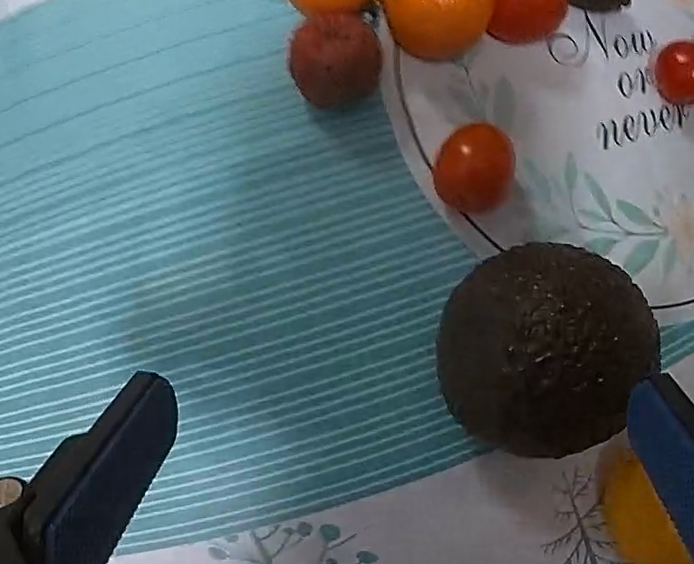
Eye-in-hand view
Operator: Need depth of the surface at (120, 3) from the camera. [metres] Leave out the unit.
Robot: 0.196
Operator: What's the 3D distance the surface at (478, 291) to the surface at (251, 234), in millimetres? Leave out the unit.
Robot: 82
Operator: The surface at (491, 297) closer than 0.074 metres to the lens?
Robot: no
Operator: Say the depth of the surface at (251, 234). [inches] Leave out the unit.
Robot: 7.1
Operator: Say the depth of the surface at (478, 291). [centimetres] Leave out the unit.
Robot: 13.5
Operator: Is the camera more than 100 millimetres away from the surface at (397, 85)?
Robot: yes
